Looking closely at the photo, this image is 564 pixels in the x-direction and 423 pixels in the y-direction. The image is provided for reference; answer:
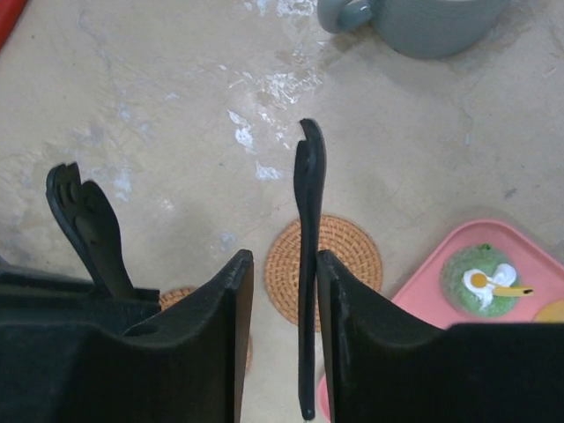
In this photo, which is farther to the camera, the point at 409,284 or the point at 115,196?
the point at 115,196

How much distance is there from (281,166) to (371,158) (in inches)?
2.91

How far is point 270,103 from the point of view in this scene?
0.319m

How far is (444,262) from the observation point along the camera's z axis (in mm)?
301

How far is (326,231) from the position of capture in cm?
31.6

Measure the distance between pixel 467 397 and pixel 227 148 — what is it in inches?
12.11

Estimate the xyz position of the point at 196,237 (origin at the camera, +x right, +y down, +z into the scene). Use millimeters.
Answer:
(-76, 23, 343)

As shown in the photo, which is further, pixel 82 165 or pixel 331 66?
pixel 82 165

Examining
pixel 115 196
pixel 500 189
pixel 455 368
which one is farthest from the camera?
pixel 115 196

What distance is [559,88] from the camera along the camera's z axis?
27.8cm

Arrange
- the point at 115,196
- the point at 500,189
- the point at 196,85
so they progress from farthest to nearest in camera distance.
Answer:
the point at 115,196 → the point at 196,85 → the point at 500,189

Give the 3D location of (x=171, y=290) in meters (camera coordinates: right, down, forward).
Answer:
(-0.102, 0.073, 0.353)

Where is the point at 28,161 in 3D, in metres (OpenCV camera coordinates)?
(-0.242, -0.048, 0.367)

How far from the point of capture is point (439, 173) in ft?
0.984

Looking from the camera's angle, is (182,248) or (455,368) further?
(182,248)

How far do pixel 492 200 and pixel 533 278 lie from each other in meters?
0.068

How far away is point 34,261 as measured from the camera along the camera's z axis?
0.377 metres

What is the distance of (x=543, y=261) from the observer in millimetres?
286

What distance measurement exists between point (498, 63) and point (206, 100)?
23.2cm

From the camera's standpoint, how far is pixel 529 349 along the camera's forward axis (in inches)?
1.45

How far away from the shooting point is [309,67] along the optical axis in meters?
0.310

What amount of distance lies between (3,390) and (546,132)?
1.127 ft

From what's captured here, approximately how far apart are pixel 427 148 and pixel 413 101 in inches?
1.50
